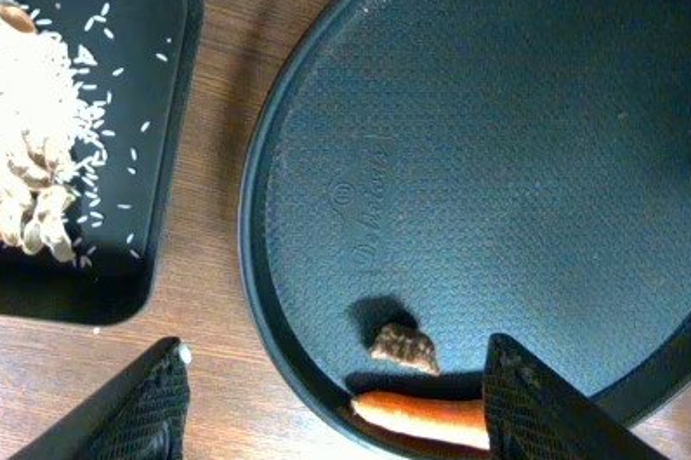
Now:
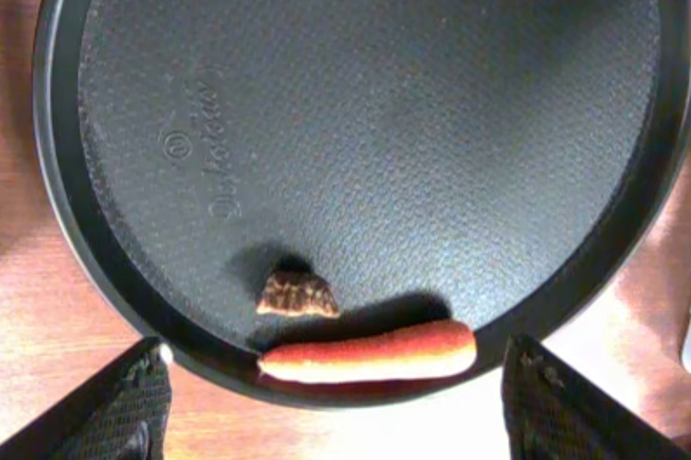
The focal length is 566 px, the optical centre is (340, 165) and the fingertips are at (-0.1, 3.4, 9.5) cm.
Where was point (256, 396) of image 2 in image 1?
[343, 433]
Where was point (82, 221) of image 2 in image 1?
[252, 240]
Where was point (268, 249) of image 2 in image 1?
[387, 300]
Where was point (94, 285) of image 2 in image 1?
[246, 298]
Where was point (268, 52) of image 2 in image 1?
[437, 134]
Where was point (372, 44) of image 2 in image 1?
[520, 146]
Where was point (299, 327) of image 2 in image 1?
[401, 377]
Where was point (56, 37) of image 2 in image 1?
[287, 85]
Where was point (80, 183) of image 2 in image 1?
[258, 206]
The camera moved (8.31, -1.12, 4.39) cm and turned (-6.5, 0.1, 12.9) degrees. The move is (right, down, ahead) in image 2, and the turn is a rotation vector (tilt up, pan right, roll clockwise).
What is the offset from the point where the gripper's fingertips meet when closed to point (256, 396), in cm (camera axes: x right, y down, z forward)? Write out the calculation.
In image 1: (343, 433)
Lens distortion: small
Corrected for the turn = (343, 433) rotated by (6.5, -0.1, -12.9) degrees = (392, 352)
Disparity in x = 392 − 256 = 136 px
Pixels from centre = 392 − 340 = 52 px
Depth = (focal length × move right − pixels from centre × move ahead) / disparity = (566 × 8.31 − 52 × 4.39) / 136 = (4703.46 − 228.28) / 136 = 4475.18 / 136 = 32.9 cm
Right of the camera = (x − centre x) × depth / focal length = (256 − 340) × 32.9 / 566 = -4.9 cm
Down from the camera = (y − centre y) × depth / focal length = (396 − 165) × 32.9 / 566 = 13.4 cm
From the fingertips = (right, down, depth) − fingertips = (-4.9, 13.4, 32.9) − (-0.1, 3.4, 9.5) = (-4.8, 10.0, 23.4) cm
Between the fingers? no
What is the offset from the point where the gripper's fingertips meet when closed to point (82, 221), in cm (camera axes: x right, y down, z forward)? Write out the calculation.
In image 1: (252, 240)
Lens distortion: small
Corrected for the turn = (252, 240) rotated by (6.5, -0.1, -12.9) degrees = (264, 194)
Disparity in x = 264 − 82 = 182 px
Pixels from centre = 264 − 340 = -76 px
Depth = (focal length × move right − pixels from centre × move ahead) / disparity = (566 × 8.31 − (-76) × 4.39) / 182 = (4703.46 − (-333.64)) / 182 = 5037.1 / 182 = 27.7 cm
Right of the camera = (x − centre x) × depth / focal length = (82 − 340) × 27.7 / 566 = -12.6 cm
Down from the camera = (y − centre y) × depth / focal length = (221 − 165) × 27.7 / 566 = 2.7 cm
From the fingertips = (right, down, depth) − fingertips = (-12.6, 2.7, 27.7) − (-0.1, 3.4, 9.5) = (-12.5, -0.7, 18.2) cm
Between the fingers? no
